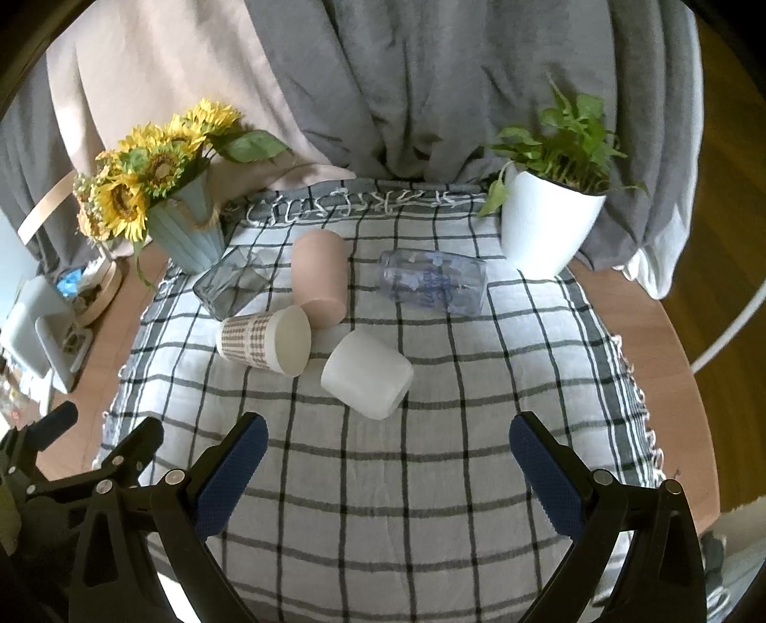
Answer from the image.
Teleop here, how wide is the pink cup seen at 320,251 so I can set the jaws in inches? 2.6 in
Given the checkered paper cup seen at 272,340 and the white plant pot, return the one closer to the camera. the checkered paper cup
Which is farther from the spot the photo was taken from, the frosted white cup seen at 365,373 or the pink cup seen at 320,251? the pink cup
